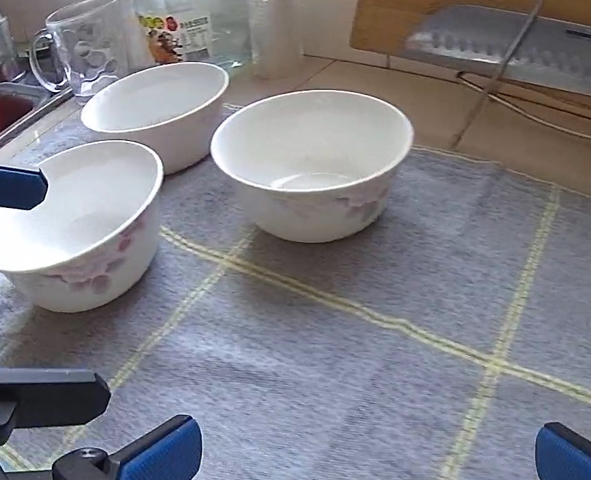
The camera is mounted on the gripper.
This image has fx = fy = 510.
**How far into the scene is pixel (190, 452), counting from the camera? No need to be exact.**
12 cm

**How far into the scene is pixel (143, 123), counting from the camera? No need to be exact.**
40 cm

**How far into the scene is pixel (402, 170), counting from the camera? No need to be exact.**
34 cm

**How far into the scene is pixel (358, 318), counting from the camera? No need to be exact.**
25 cm

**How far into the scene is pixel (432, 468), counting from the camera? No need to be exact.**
19 cm

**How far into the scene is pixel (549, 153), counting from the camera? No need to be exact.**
35 cm

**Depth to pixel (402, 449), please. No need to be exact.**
20 cm

